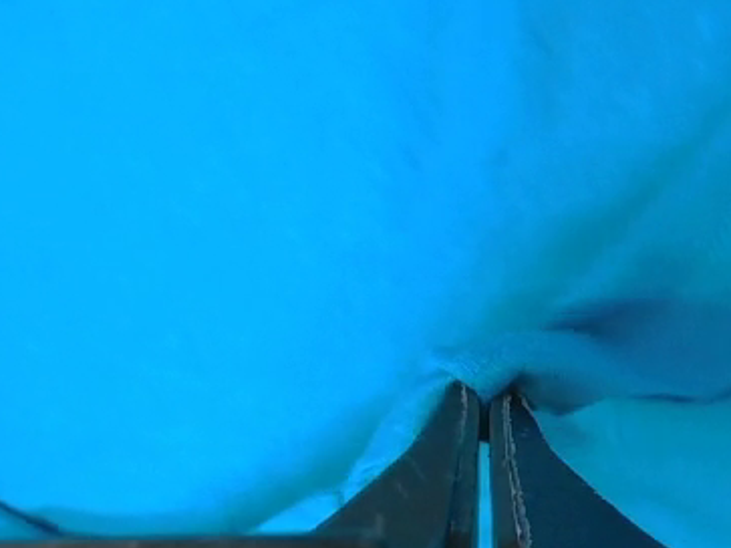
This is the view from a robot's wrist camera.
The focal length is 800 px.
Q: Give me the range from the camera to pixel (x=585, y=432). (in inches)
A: From the viewpoint of this photo, pixel (x=585, y=432) is 7.1in away.
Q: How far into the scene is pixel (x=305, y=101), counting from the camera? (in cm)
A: Pixel (x=305, y=101) sits 18.5cm from the camera.
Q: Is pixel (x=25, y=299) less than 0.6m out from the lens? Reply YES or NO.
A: YES
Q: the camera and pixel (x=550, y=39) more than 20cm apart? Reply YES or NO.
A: NO
